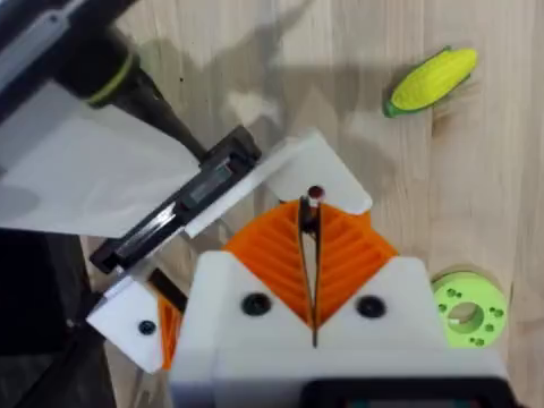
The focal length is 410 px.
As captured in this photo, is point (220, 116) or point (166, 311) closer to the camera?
point (166, 311)

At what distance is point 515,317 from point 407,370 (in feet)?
1.38

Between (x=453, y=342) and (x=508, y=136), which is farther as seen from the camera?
(x=453, y=342)

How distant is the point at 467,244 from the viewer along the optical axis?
0.42m

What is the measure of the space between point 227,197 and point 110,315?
0.10m

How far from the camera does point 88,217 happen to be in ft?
0.60

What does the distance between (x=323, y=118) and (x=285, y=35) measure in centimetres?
8.2

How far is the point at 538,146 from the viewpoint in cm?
38.5

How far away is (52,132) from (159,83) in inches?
10.79

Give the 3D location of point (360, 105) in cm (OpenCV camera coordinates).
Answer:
(8.4, -9.3, 38.6)

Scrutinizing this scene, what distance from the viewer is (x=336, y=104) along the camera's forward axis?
0.39 meters

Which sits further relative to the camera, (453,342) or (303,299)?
(453,342)

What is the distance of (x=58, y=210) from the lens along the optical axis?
0.546 feet

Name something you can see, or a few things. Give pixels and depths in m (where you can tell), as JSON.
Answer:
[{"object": "thin dark screw", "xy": [304, 215]}, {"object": "white holder", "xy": [309, 181], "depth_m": 0.222}]

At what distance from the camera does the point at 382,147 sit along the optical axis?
39.5 centimetres

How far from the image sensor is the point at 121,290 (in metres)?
0.24

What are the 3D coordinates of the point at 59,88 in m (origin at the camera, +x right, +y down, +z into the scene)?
(-0.060, -0.033, 0.122)

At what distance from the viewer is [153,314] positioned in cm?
25.2
